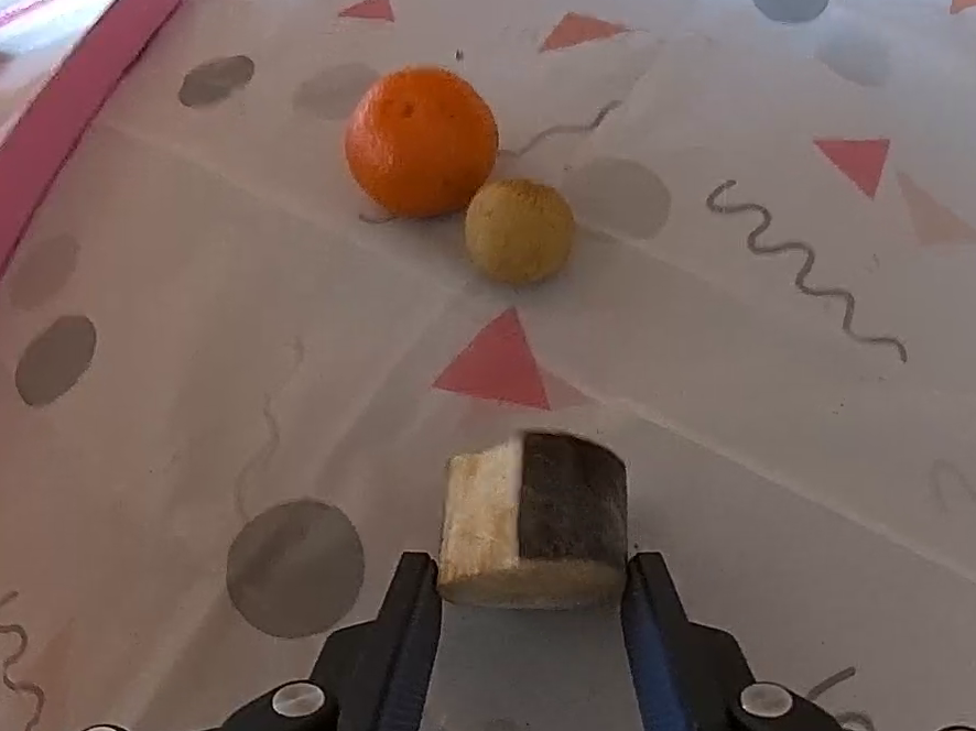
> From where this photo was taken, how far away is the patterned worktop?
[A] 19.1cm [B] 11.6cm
A
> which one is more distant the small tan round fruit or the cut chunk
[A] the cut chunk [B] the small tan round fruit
B
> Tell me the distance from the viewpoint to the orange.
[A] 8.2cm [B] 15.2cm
B
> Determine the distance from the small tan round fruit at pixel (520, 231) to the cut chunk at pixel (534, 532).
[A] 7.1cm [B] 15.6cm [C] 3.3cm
A
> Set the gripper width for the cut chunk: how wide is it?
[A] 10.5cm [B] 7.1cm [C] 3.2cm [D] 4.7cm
C
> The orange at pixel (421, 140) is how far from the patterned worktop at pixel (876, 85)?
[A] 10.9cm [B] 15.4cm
B
